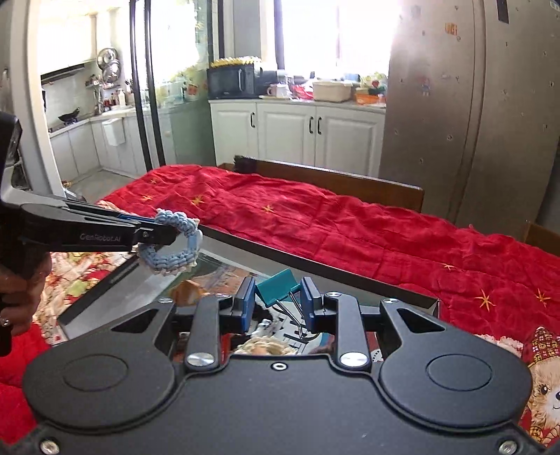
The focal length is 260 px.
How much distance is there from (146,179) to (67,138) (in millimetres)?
3237

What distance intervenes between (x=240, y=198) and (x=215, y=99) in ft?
5.715

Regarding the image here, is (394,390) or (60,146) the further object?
(60,146)

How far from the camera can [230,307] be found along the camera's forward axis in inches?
3.68

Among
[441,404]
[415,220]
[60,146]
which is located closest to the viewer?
[441,404]

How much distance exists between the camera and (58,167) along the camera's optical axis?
2.414m

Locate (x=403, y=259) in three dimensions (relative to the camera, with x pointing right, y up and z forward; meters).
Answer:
(0.164, -0.051, 0.311)

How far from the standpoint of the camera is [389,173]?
1.154 meters

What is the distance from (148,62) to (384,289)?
185.0 cm

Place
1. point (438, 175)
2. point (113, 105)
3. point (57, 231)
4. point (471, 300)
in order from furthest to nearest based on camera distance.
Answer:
point (113, 105) → point (438, 175) → point (471, 300) → point (57, 231)

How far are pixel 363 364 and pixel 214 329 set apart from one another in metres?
0.043

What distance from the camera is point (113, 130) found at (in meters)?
2.246

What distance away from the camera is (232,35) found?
1856mm

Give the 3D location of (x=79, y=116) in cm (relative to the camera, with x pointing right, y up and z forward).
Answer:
(-288.4, 151.4, 274.5)

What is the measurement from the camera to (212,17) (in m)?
1.682

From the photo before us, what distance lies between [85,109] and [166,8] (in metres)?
2.421

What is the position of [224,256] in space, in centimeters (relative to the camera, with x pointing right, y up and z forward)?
(-6.5, -4.3, 31.0)

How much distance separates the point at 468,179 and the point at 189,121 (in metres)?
2.002

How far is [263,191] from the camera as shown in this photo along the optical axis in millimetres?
469

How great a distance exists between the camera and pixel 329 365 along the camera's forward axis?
0.055m

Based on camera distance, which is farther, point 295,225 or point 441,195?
point 441,195

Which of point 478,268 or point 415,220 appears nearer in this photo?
point 478,268

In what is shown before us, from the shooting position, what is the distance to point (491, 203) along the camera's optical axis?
0.918 meters
